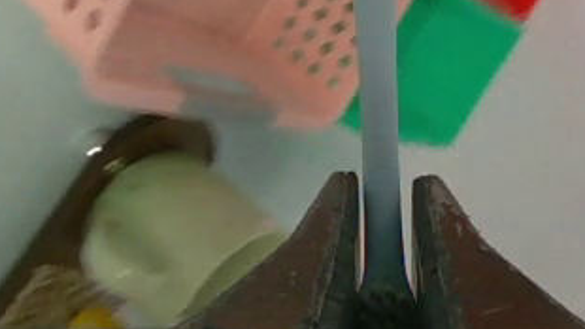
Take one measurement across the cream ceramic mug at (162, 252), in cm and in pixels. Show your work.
True span ≈ 7.9 cm
Opposite edges: (126, 299), (221, 179)
Span in pixels = √((221 - 126)² + (299 - 179)²) = 153 px
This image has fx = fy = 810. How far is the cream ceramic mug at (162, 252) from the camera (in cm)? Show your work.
Distance from the camera = focal length × true span / span in pixels = 810 × 7.9 / 153 = 41.8 cm
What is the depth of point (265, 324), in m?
0.078
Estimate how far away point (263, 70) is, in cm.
48.8
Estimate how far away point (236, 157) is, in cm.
57.8
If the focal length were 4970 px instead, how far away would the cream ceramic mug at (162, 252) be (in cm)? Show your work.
Distance from the camera = focal length × true span / span in pixels = 4970 × 7.9 / 153 = 256.6 cm
